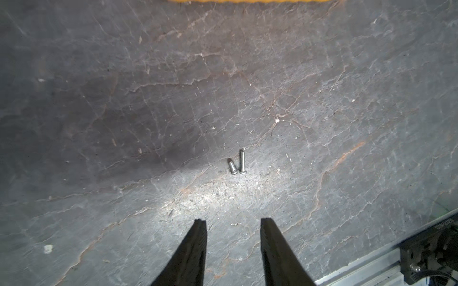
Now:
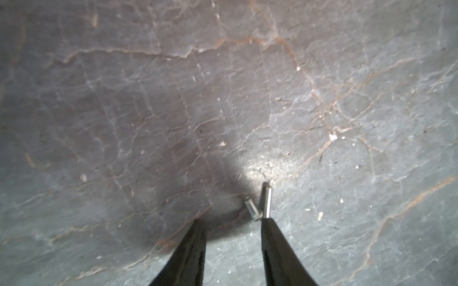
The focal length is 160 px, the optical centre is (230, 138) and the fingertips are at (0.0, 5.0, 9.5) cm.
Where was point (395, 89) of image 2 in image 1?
[308, 90]
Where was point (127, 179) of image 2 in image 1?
[163, 151]
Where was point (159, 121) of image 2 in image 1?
[179, 117]
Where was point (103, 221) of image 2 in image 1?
[149, 176]
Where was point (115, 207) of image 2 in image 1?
[156, 168]
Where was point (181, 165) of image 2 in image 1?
[192, 141]
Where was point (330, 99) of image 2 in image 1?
[271, 99]
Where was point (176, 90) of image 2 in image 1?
[187, 101]
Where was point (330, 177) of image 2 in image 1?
[280, 145]
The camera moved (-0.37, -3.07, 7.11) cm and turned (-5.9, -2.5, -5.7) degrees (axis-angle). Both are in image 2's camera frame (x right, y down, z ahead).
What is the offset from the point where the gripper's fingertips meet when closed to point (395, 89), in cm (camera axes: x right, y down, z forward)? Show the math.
Same point in image 1: (308, 90)
Lens distortion: small
Corrected for the turn = (308, 90) rotated by (5.9, 2.5, 5.7) degrees = (325, 79)
Shift in x = 325 - 395 = -70 px
Pixels from centre = 325 - 230 = 95 px
Depth = (focal length · move right - pixels from centre · move ahead) / shift = (160 · (-0.37) - 95 · 7.11) / (-70) = (-59.2 - 675.45) / (-70) = -734.65 / (-70) = 10.5 cm
Right of the camera = (x - centre x) · depth / focal length = (395 - 230) · 10.5 / 160 = 10.8 cm
Down from the camera = (y - centre y) · depth / focal length = (89 - 138) · 10.5 / 160 = -3.2 cm
Offset = (right, down, depth) - fingertips = (10.8, -3.2, 10.5) - (0.0, 5.0, 9.5) = (10.8, -8.2, 1.0) cm
Between the fingers? no
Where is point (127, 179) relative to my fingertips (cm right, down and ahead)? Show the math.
Same point in image 1: (163, 151)
Lens distortion: small
Corrected for the turn = (163, 151) rotated by (5.9, 2.5, 5.7) degrees = (171, 128)
Shift in y = 128 - 179 = -51 px
Pixels from centre = 128 - 138 = -10 px
Depth = (focal length · move down - pixels from centre · move ahead) / shift = (160 · (-3.07) - (-10) · 7.11) / (-51) = (-491.2 - (-71.1)) / (-51) = -420.1 / (-51) = 8.2 cm
Right of the camera = (x - centre x) · depth / focal length = (127 - 230) · 8.2 / 160 = -5.3 cm
Down from the camera = (y - centre y) · depth / focal length = (179 - 138) · 8.2 / 160 = 2.1 cm
Offset = (right, down, depth) - fingertips = (-5.3, 2.1, 8.2) - (0.0, 5.0, 9.5) = (-5.3, -2.9, -1.3) cm
Between the fingers? no
